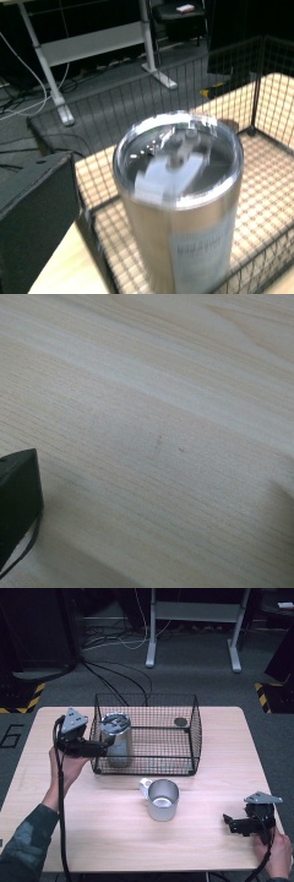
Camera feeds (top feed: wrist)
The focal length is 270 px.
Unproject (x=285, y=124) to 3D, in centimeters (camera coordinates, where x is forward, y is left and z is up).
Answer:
(44.9, -25.0, 4.1)

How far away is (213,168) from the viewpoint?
0.161 meters

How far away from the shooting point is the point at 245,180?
37.0 cm

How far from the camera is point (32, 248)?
0.066 meters

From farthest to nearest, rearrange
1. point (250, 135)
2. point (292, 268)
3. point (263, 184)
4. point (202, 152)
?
1. point (250, 135)
2. point (263, 184)
3. point (292, 268)
4. point (202, 152)

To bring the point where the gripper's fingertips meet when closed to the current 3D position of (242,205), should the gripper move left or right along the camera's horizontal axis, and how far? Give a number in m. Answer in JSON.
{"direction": "right", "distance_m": 0.101}

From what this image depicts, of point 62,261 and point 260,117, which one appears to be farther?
point 260,117

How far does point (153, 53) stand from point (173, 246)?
2.186 metres

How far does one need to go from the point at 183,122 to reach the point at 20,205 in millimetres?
150

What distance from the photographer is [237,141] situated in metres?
0.175

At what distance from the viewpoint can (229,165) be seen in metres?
0.161

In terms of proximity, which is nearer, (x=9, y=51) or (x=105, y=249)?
(x=105, y=249)

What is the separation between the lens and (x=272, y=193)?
0.345m

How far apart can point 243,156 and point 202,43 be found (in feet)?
8.178

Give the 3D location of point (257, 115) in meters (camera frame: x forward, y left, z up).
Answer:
(0.490, -0.214, 0.061)

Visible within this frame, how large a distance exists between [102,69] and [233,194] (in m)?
2.237

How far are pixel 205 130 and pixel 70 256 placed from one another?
0.237 metres

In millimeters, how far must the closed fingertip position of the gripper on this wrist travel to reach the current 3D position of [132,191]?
58

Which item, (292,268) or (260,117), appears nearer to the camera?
(292,268)

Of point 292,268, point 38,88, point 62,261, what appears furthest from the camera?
point 38,88

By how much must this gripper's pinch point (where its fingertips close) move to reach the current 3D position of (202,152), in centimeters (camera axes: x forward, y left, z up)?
(6.2, -1.2, 0.4)

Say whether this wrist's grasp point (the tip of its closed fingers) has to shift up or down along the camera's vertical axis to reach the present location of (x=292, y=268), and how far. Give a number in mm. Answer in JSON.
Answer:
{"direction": "down", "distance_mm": 125}

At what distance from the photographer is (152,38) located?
2063mm

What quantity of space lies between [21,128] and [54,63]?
478mm

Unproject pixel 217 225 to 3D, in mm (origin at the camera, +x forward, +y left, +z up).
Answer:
(165, -45, -50)

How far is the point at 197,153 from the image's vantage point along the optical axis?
173mm

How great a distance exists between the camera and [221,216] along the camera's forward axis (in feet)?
0.526
